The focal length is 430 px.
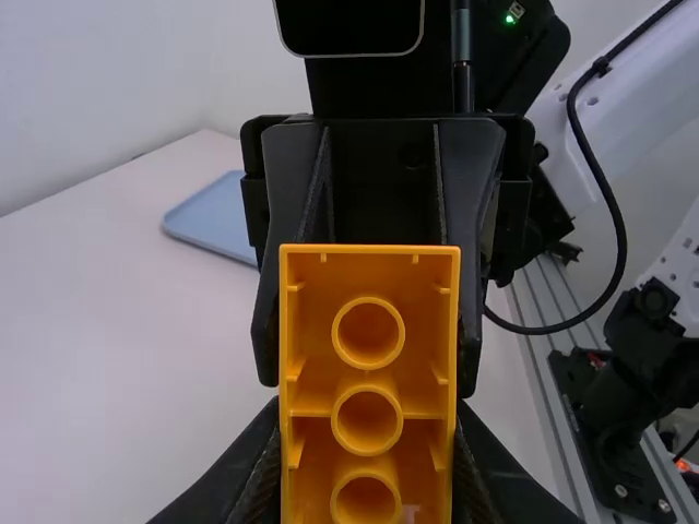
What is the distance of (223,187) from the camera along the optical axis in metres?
0.717

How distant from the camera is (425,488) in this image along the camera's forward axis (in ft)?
0.256

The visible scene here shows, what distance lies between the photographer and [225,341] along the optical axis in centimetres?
44.0

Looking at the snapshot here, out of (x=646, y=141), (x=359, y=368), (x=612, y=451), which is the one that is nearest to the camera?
(x=359, y=368)

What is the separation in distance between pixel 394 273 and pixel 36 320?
437 mm

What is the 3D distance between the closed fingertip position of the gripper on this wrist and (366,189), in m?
0.077

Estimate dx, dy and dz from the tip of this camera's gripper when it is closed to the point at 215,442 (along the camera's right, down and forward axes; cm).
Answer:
(-11.7, 11.0, 25.1)

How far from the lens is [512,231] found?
0.155 metres

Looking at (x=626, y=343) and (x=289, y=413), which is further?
(x=626, y=343)

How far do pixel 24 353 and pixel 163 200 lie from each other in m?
0.324

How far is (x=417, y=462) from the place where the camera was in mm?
79

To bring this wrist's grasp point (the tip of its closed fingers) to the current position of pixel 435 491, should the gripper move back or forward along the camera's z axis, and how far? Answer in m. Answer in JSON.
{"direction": "back", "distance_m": 0.017}

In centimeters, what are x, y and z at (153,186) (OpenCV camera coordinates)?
(-31.8, -12.4, 65.6)

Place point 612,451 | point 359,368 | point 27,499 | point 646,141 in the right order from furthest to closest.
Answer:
point 612,451
point 27,499
point 646,141
point 359,368

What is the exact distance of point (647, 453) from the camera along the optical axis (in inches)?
18.44

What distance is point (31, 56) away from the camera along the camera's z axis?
0.477 meters

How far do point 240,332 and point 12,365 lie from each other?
0.193 metres

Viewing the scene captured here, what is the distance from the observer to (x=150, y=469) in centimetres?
31.2

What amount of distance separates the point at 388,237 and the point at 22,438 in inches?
12.68

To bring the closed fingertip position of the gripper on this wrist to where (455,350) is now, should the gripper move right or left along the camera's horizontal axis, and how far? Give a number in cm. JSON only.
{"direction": "right", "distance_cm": 1.8}

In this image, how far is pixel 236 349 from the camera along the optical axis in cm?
43.5

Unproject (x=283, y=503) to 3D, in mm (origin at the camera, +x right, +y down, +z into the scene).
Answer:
(-14, 44, 78)

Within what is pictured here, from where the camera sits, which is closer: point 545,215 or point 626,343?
point 545,215

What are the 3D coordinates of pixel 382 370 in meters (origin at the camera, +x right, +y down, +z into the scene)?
(0.004, 0.019, 0.079)

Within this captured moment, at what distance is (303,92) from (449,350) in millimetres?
882

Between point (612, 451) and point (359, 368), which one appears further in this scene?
point (612, 451)

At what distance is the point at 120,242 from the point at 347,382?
1.732 ft
